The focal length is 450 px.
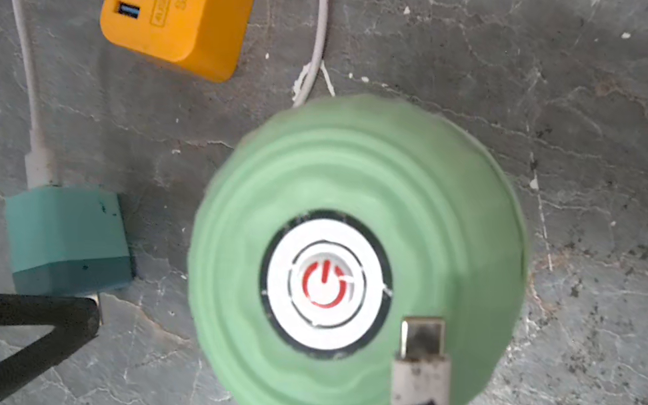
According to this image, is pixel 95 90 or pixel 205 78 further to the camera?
pixel 95 90

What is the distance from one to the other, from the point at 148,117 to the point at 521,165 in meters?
0.18

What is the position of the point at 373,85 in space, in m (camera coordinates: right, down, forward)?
(0.024, -0.050, 0.207)

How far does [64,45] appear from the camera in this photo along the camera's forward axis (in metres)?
0.27

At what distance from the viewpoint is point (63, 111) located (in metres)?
0.27

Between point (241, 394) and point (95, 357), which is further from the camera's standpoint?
point (95, 357)

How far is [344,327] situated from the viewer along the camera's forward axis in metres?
0.10

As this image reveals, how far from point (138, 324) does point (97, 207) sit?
0.06m

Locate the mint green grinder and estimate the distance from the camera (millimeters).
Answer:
[354,203], 102 millimeters

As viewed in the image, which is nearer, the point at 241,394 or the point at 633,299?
the point at 241,394

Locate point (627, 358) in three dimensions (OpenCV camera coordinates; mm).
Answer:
(126, 61, 163)

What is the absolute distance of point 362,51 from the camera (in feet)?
0.69

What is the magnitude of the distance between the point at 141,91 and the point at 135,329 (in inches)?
4.42

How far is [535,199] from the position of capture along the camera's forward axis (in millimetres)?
179

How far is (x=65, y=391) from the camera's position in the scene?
0.27 m

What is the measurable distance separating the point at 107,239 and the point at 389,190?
0.19 m

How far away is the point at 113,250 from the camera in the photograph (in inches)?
9.77

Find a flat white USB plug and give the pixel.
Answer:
(420, 368)

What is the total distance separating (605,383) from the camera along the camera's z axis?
16.7cm
